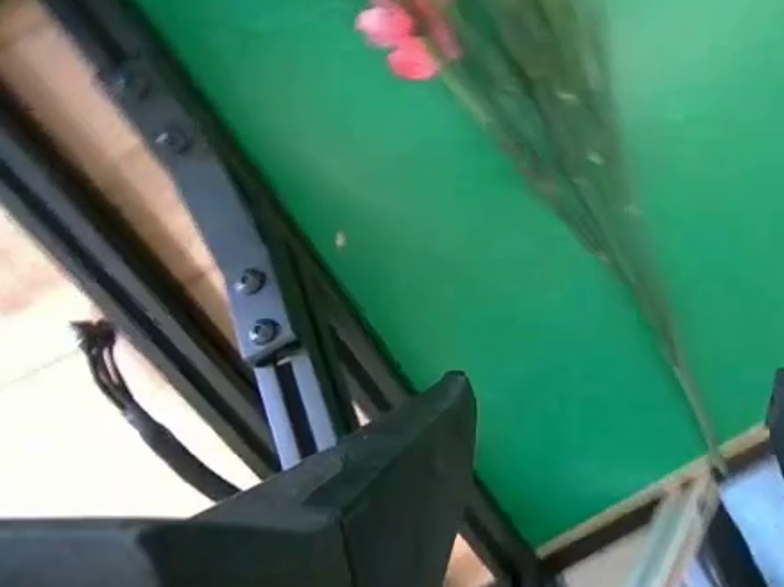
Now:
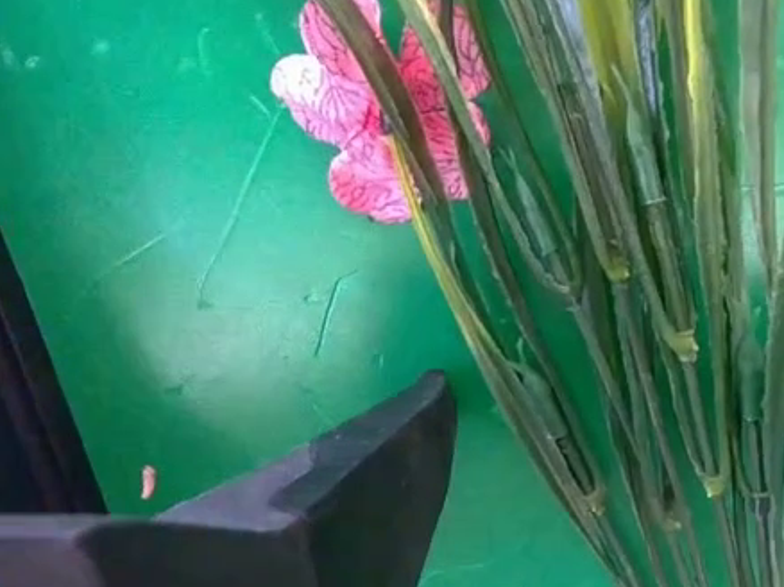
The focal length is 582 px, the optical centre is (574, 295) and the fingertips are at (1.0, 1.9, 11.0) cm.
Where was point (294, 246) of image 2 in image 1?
[381, 101]
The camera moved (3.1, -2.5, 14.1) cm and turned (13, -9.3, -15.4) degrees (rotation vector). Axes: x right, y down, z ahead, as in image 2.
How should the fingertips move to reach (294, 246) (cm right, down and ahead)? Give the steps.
Same point in image 1: (381, 101)
Lens distortion: small
Without the rotation = (381, 101) rotated by (-13, 9.3, 15.4) degrees = (524, 214)
Shift in x = 524 − 294 = 230 px
Pixels from centre = 524 − 574 = -50 px
Depth = (focal length × move right − pixels from centre × move ahead) / shift = (582 × 3.1 − (-50) × 14.1) / 230 = (1804.2 − (-705)) / 230 = 2509.2 / 230 = 10.9 cm
Right of the camera = (x − centre x) × depth / focal length = (294 − 574) × 10.9 / 582 = -5.2 cm
Down from the camera = (y − centre y) × depth / focal length = (246 − 295) × 10.9 / 582 = -0.9 cm
From the fingertips = (right, down, depth) − fingertips = (-5.2, -0.9, 10.9) − (1.0, 1.9, 11.0) = (-6.2, -2.8, -0.1) cm
Is that point where the fingertips would close? no
